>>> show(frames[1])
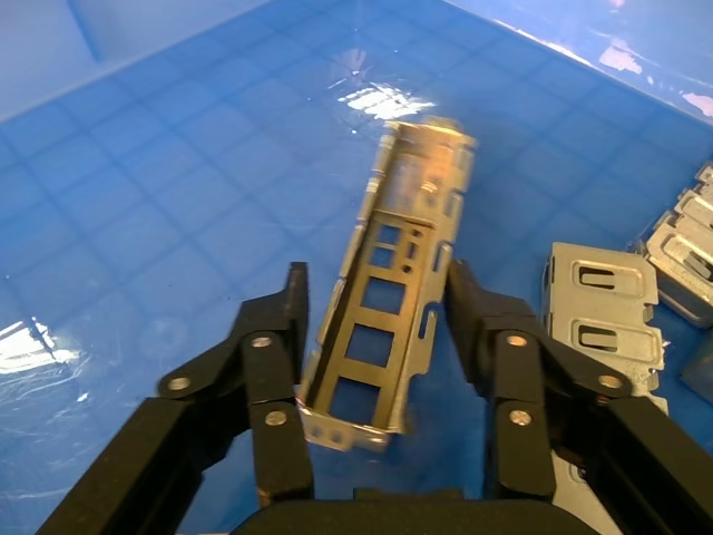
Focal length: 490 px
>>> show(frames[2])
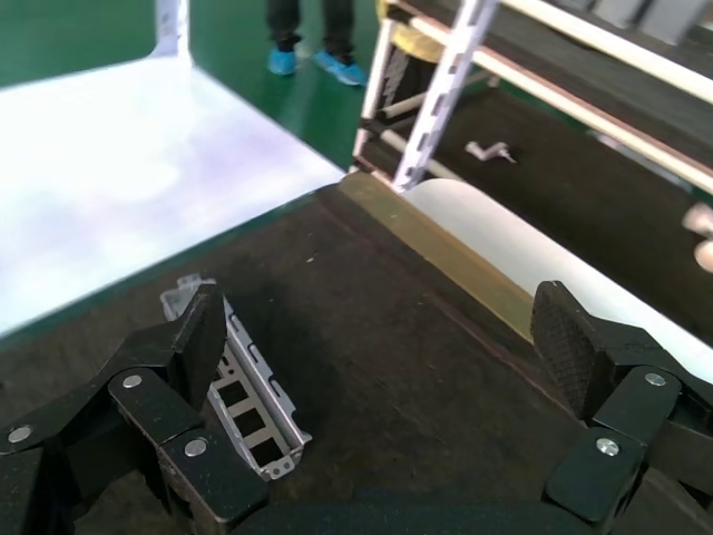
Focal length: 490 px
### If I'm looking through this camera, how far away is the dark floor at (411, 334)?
around 34.3 cm

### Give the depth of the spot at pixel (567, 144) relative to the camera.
around 140.2 cm

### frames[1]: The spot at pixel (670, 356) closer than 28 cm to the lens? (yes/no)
yes

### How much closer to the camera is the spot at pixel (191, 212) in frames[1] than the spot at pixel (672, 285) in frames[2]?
91.5 cm

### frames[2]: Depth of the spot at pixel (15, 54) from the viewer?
around 157.4 cm

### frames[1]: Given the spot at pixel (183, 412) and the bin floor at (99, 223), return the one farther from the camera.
the bin floor at (99, 223)

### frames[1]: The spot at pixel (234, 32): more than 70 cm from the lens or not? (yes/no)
no

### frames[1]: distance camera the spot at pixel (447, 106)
around 24.6 cm

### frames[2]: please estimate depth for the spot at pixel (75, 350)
around 29.3 cm

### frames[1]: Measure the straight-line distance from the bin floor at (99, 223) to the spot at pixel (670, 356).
around 22.6 cm

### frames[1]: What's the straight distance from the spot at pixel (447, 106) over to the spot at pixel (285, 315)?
around 16.4 cm

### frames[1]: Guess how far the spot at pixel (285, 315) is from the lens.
around 13.0 cm

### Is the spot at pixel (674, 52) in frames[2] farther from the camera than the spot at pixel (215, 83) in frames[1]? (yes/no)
yes

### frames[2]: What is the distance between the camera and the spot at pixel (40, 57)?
around 160.2 cm

